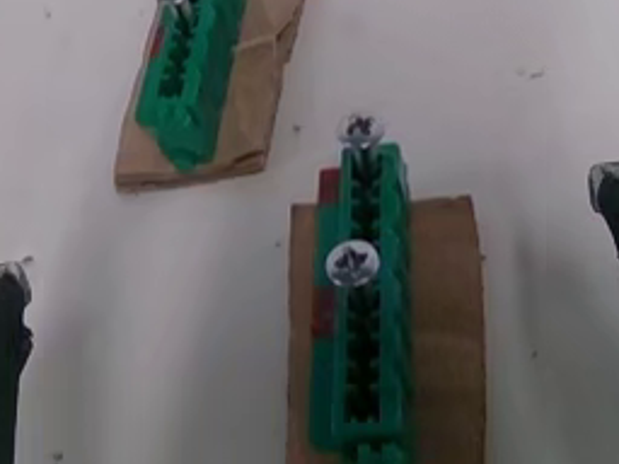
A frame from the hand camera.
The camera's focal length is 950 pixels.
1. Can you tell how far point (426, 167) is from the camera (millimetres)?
137 millimetres
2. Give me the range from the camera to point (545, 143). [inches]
5.4 inches
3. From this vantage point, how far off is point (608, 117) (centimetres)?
13.8 centimetres
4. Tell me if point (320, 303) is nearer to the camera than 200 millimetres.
Yes
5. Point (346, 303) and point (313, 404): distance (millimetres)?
15 millimetres
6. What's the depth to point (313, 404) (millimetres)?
117 millimetres
